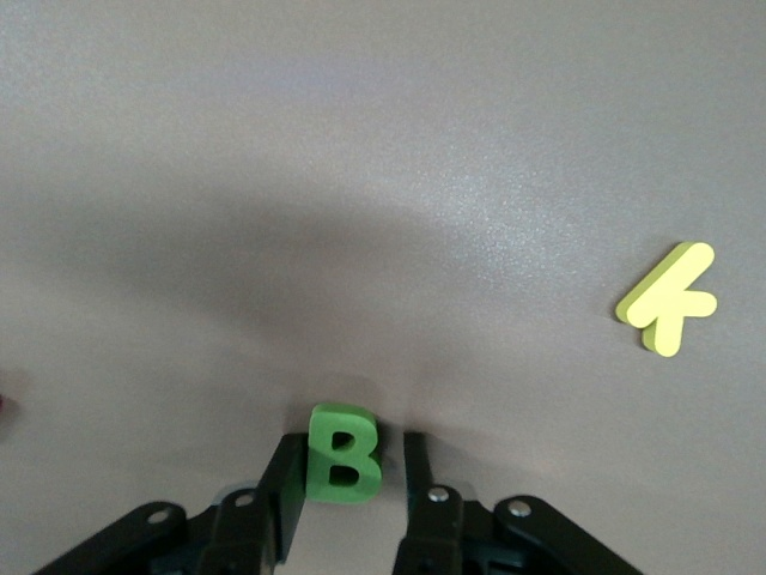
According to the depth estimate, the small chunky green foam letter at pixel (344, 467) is 6.0 in from the camera.
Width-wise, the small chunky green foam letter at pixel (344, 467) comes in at 0.8 in.
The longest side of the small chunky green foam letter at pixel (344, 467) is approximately 1.3 in.
